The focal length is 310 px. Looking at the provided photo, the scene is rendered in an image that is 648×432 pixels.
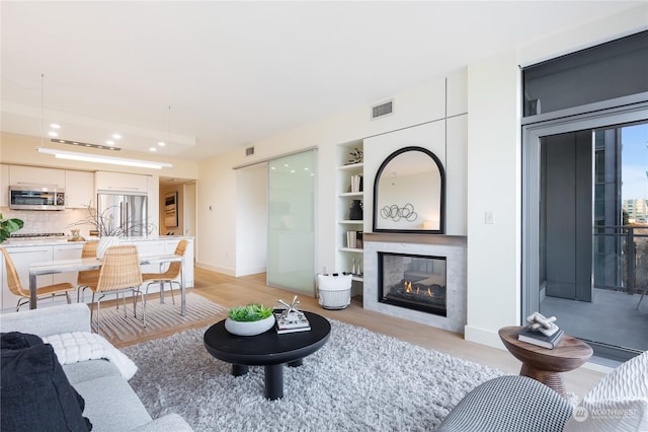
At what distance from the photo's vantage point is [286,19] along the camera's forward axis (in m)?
2.44

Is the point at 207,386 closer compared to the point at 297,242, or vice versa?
the point at 207,386

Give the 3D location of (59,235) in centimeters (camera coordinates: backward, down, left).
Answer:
(-598, 38, 508)

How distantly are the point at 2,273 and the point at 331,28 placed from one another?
15.7 feet

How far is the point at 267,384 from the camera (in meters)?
2.03

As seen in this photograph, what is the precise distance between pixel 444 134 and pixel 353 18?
5.30 ft

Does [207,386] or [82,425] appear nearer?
[82,425]

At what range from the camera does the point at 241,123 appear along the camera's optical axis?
4.94 metres

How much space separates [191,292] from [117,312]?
119 centimetres

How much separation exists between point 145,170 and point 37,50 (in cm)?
419

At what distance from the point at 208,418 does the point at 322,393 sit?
28.0 inches

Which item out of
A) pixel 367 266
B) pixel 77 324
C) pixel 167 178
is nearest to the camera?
pixel 77 324

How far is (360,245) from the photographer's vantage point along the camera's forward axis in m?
4.52

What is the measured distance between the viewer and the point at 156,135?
16.9ft

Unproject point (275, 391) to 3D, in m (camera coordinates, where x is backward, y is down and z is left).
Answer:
(-2.03, 1.14, 0.31)

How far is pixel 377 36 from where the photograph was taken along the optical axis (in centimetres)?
267

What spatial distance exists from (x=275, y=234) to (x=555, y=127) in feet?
14.1

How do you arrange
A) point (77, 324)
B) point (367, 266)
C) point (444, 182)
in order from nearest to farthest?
point (77, 324) → point (444, 182) → point (367, 266)

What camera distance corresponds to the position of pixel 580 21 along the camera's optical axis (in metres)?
2.48

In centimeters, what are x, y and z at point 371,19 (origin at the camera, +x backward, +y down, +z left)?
(-246, -154, -37)

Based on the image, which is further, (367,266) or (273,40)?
(367,266)

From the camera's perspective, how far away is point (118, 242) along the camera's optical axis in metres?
4.02

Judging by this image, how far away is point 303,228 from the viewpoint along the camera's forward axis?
5.15 metres
